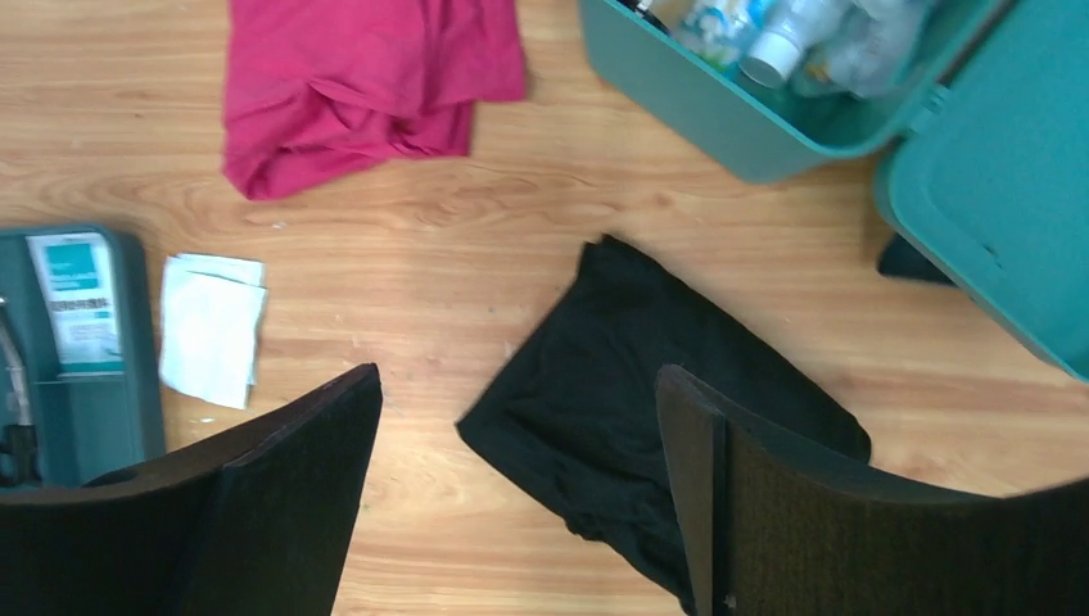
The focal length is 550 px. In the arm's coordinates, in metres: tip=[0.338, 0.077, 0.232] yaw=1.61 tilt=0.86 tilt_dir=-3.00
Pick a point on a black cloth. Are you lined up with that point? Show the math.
Black cloth: pixel (561, 422)
Going straight down, the gripper lands at: (566, 333)
Error right in the image ≈ -0.003 m
Error up in the image ≈ -0.054 m
Image right, in the arm's axes = (cos(yaw), sin(yaw)) = (cos(1.61), sin(1.61)) = (-0.039, 0.999)
Image up, in the arm's axes = (-sin(yaw), cos(yaw)) = (-0.999, -0.039)
Move = error right × image right + error up × image up = -0.003 × (-0.039, 0.999) + (-0.054) × (-0.999, -0.039) = (0.054, -0.001) m
Target = tip + move = (0.338, 0.077) + (0.054, -0.001) = (0.392, 0.076) m
Length of the move = √(0.054² + (-0.001)²) = 0.054 m
Lined up (within 0.02 m)? 0.054 ≥ 0.02, so no
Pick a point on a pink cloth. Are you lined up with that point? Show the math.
Pink cloth: pixel (361, 76)
Going straight down, the gripper lands at: (566, 333)
Error right in the image ≈ -0.123 m
Error up in the image ≈ 0.156 m
Image right, in the arm's axes = (cos(yaw), sin(yaw)) = (cos(1.61), sin(1.61)) = (-0.039, 0.999)
Image up, in the arm's axes = (-sin(yaw), cos(yaw)) = (-0.999, -0.039)
Move = error right × image right + error up × image up = -0.123 × (-0.039, 0.999) + 0.156 × (-0.999, -0.039) = (-0.151, -0.129) m
Target = tip + move = (0.338, 0.077) + (-0.151, -0.129) = (0.187, -0.052) m
Length of the move = √((-0.151)² + (-0.129)²) = 0.199 m
Lined up (within 0.02 m)? 0.199 ≥ 0.02, so no
